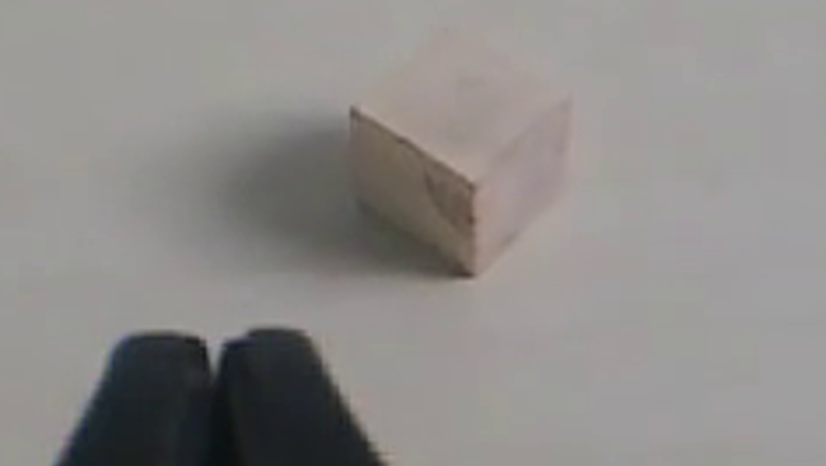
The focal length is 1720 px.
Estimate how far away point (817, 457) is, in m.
0.397
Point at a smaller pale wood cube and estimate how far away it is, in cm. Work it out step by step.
Pixel: (460, 138)
Opposite edges: (387, 220), (535, 71)
Span in pixels = sqrt((535 - 387)^2 + (220 - 71)^2) = 210 px
Real span: about 5.5 cm
Depth = focal length * real span / span in pixels = 1720 * 5.5 / 210 = 45.0 cm
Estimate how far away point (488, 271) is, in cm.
44.4
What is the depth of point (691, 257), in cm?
44.1
